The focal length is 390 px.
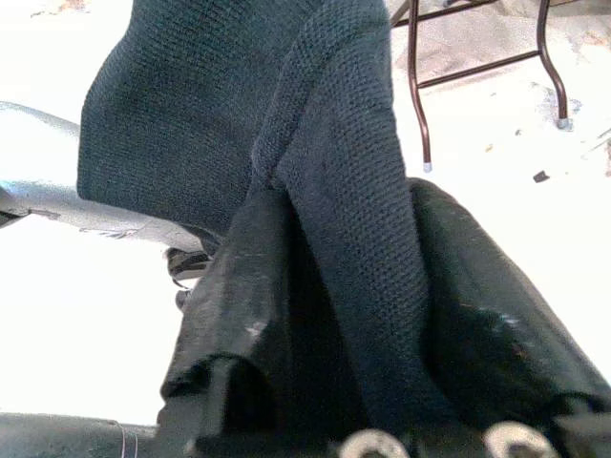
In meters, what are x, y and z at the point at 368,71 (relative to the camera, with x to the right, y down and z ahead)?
(0.011, -0.027, 0.068)

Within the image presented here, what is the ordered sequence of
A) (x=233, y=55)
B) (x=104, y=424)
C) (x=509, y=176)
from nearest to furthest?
(x=233, y=55) → (x=104, y=424) → (x=509, y=176)

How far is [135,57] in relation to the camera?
0.298 feet

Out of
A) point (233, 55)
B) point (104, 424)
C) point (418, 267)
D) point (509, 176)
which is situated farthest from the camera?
point (509, 176)

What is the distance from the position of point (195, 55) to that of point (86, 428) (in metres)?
0.28

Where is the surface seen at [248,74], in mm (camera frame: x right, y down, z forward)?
(-14, -35, 91)

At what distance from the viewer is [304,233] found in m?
0.08

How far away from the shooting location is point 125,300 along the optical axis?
2.743ft

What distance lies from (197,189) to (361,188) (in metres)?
0.06

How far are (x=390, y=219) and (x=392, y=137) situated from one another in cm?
1.4

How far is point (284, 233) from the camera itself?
0.240ft

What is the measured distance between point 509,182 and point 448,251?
975 millimetres

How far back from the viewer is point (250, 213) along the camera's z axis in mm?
79

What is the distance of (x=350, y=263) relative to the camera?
0.212 ft

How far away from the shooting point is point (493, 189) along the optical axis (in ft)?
2.99

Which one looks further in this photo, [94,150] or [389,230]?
[94,150]

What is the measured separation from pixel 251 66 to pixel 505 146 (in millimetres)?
1011

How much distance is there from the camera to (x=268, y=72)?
89 mm

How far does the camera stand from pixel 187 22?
0.09m

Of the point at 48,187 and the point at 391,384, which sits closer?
the point at 391,384

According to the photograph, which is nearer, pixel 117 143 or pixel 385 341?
pixel 385 341

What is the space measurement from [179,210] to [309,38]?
0.198ft

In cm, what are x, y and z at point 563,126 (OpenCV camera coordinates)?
(63.9, -24.3, 97.3)
